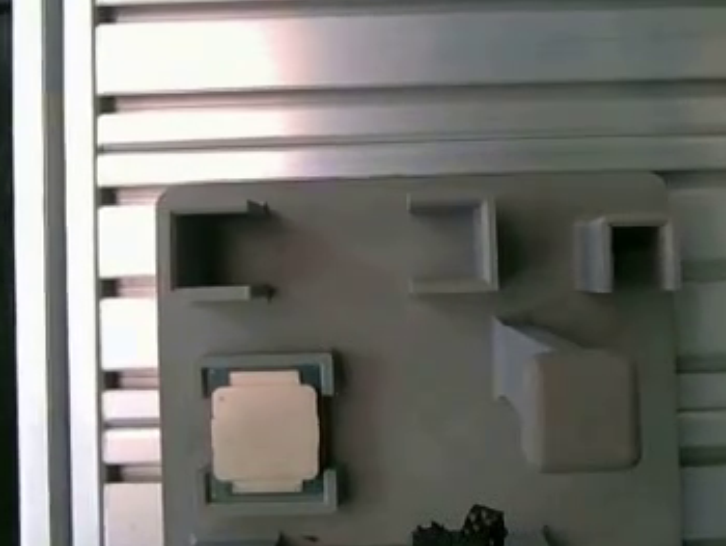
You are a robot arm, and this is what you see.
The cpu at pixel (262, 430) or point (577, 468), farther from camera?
The cpu at pixel (262, 430) lies farther out.

